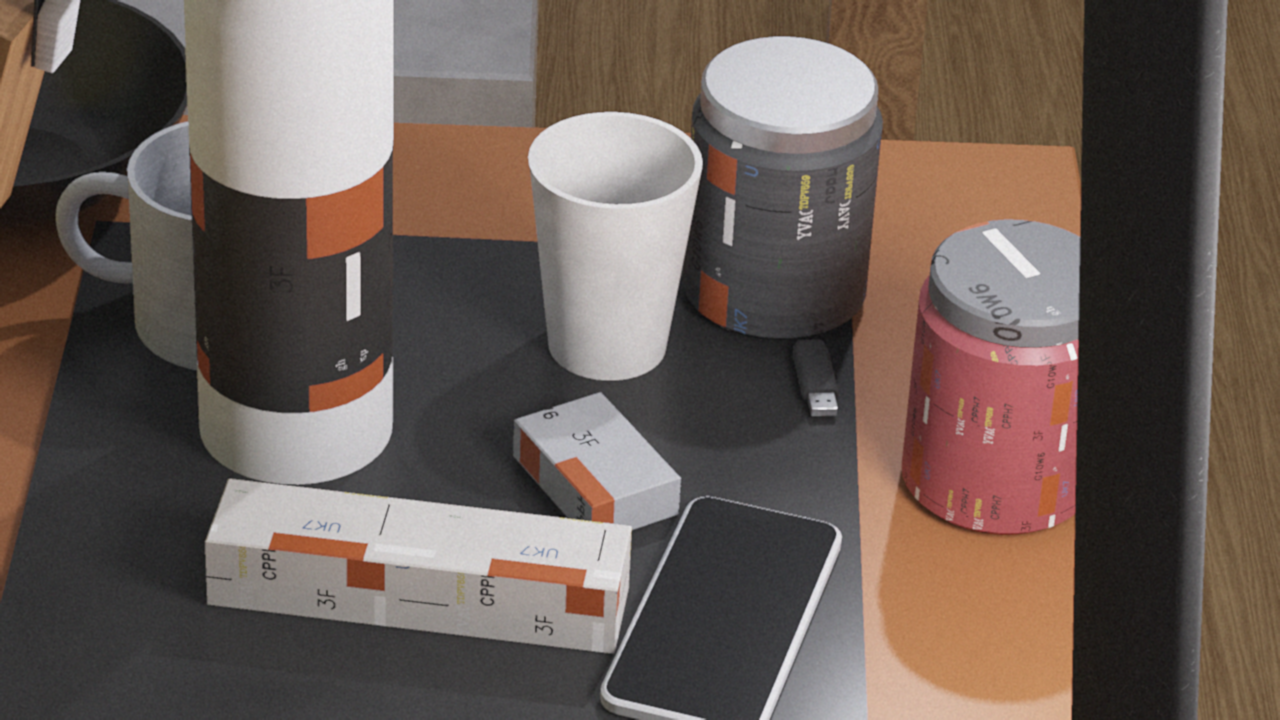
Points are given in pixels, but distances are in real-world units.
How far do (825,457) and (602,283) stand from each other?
0.129 meters

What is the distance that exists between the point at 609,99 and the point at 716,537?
2.027 metres

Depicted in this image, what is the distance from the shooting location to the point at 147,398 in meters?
1.713

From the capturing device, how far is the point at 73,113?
1888mm

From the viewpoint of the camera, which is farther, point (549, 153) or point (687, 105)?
point (687, 105)

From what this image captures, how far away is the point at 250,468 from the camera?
166.6 cm

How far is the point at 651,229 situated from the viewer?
5.514ft

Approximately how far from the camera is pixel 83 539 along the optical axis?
1630 mm

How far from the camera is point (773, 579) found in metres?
1.614

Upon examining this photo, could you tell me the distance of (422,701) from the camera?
155.4 cm

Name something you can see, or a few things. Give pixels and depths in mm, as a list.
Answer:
- jar [996, 379]: 1605 mm
- box [596, 464]: 1652 mm

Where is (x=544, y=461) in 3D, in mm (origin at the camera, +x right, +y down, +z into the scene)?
(-43, 45, 1660)

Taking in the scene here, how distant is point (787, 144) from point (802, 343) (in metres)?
0.106

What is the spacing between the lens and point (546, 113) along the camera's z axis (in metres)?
3.609

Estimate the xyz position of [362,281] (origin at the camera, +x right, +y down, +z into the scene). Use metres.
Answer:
(-0.121, -0.034, 1.618)

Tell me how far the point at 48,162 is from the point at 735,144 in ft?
1.216

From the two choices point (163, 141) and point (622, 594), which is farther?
point (163, 141)
